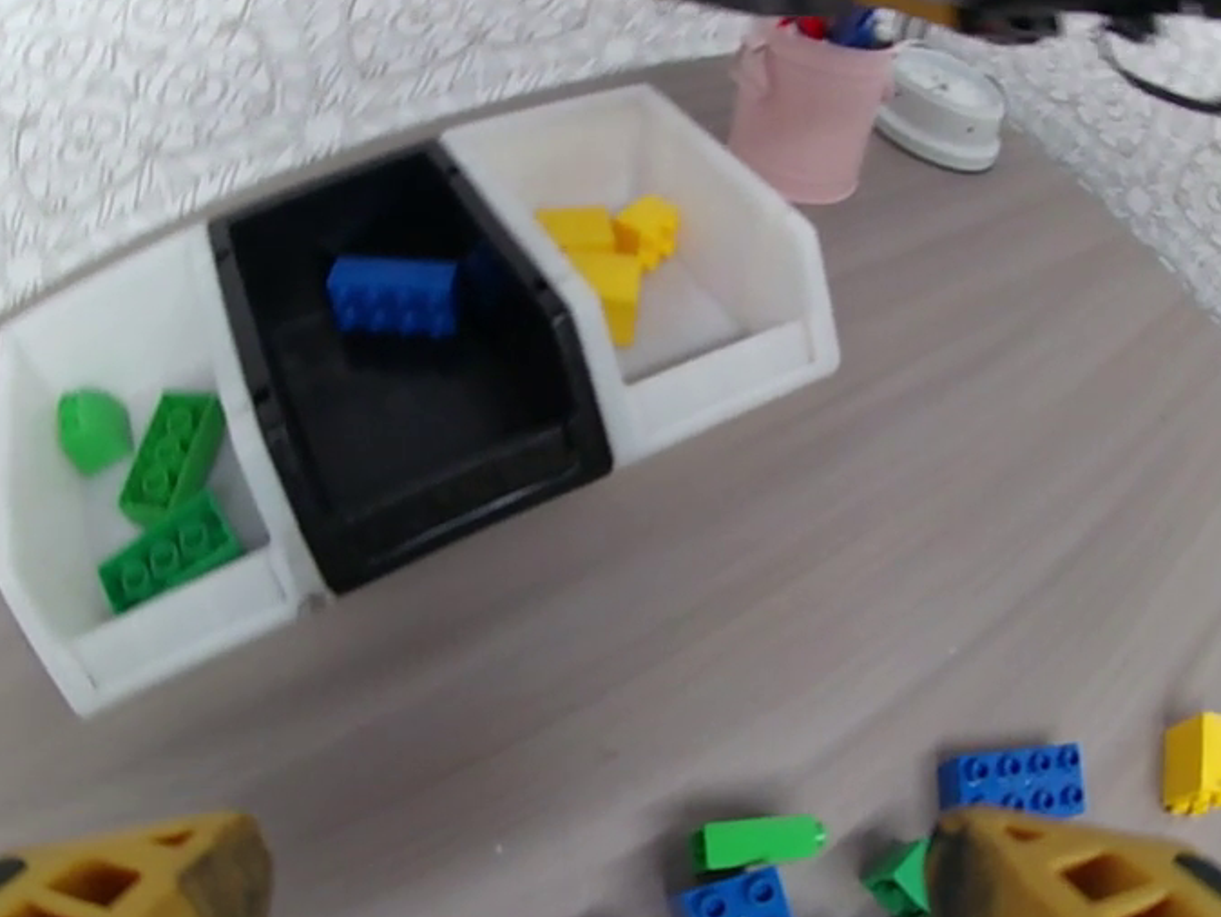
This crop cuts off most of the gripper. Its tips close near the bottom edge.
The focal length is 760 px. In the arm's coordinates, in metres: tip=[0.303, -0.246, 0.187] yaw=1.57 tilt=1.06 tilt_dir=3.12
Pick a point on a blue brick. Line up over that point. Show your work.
Blue brick: pixel (394, 298)
Going straight down, the gripper lands at: (564, 911)
Offset right in the image ≈ -0.084 m
Offset up in the image ≈ 0.260 m
Image right, in the arm's axes = (cos(yaw), sin(yaw)) = (cos(1.57), sin(1.57)) = (0.001, 1.000)
Image up, in the arm's axes = (-sin(yaw), cos(yaw)) = (-1.000, 0.001)
Move = offset right × image right + offset up × image up = -0.084 × (0.001, 1.000) + 0.260 × (-1.000, 0.001) = (-0.260, -0.084) m
Target = tip + move = (0.303, -0.246) + (-0.260, -0.084) = (0.043, -0.330) m
Distance to move = √((-0.260)² + (-0.084)²) = 0.273 m
Lined up already (within 0.02 m)? 0.273 ≥ 0.02, so no
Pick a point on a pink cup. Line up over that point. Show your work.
Pink cup: pixel (810, 102)
Going straight down, the gripper lands at: (564, 911)
Offset right in the image ≈ 0.133 m
Offset up in the image ≈ 0.385 m
Image right, in the arm's axes = (cos(yaw), sin(yaw)) = (cos(1.57), sin(1.57)) = (0.001, 1.000)
Image up, in the arm's axes = (-sin(yaw), cos(yaw)) = (-1.000, 0.001)
Move = offset right × image right + offset up × image up = 0.133 × (0.001, 1.000) + 0.385 × (-1.000, 0.001) = (-0.385, 0.133) m
Target = tip + move = (0.303, -0.246) + (-0.385, 0.133) = (-0.082, -0.113) m
Distance to move = √((-0.385)² + 0.133²) = 0.407 m
Lined up already (within 0.02 m)? 0.407 ≥ 0.02, so no
